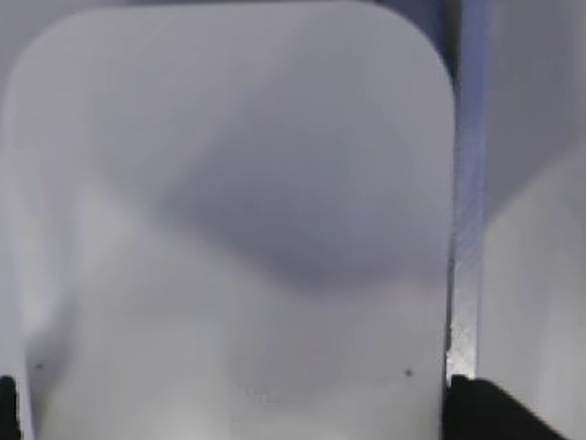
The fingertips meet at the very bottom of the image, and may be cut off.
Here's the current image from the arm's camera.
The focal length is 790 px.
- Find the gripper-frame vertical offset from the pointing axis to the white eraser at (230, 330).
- 1.8 cm up.
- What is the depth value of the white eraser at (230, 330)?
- 11.3 cm.
